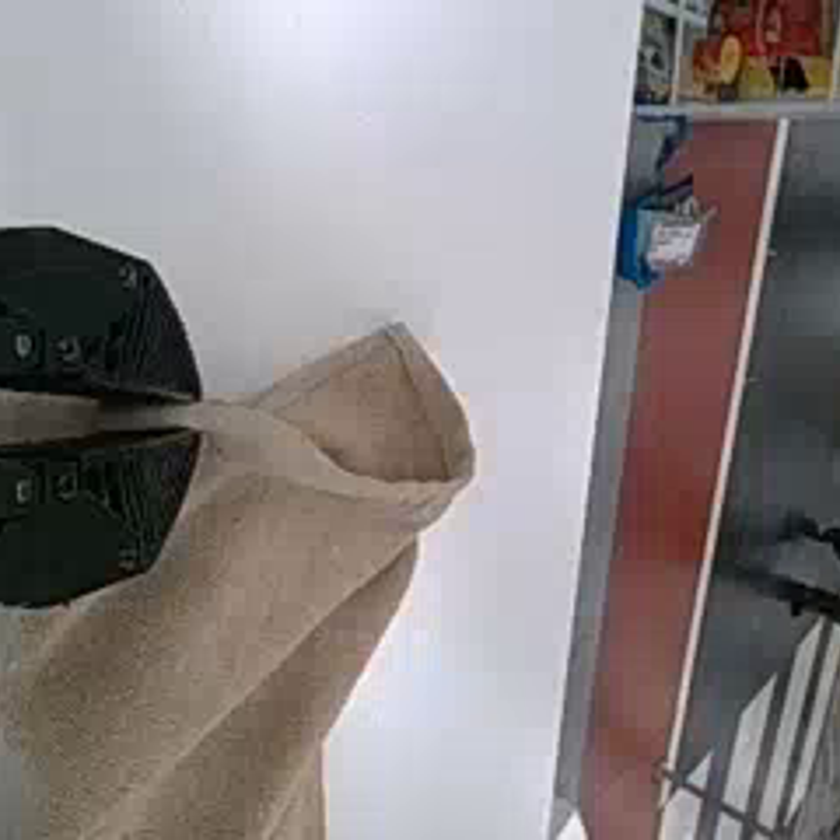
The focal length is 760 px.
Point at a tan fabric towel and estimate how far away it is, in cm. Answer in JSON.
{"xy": [173, 684], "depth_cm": 28.1}
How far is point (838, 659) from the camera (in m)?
5.762
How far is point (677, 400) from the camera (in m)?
2.620
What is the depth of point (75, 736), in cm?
26.7
